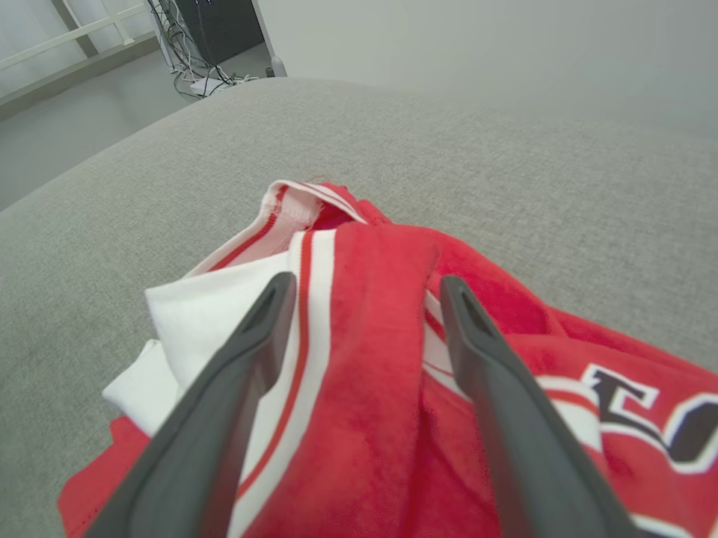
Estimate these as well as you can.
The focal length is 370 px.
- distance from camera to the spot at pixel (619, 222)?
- The spot at pixel (619, 222) sits about 188 mm away.
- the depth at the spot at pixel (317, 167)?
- It's 277 mm away.
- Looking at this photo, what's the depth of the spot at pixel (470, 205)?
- Somewhere near 216 mm.
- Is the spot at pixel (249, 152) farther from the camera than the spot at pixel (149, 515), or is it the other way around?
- The spot at pixel (249, 152), I'd say.
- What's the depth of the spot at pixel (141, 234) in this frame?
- About 247 mm from the camera.
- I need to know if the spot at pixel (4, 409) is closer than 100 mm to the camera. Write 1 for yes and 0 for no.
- 0
